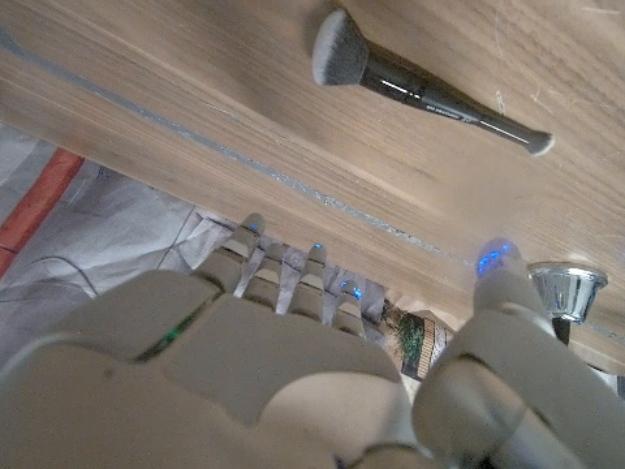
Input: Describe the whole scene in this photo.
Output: A pale robotic hand with blue lights at its fingertips reaches toward a wooden surface. A dark-handled brush with a large head at one end and a small one at the other lies on the wood, and a shiny silver bell-shaped object is near the thumb. Wrinkled grey fabric and a red-orange strip are visible beyond the edge of the surface.
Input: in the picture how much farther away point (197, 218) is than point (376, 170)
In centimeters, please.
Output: Around 30 cm, I think.
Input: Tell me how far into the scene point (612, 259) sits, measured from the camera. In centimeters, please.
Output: I'd estimate 27 cm.
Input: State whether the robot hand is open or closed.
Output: Open, with fingers extended
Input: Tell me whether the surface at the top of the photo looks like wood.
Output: Yes, it has wood grain.
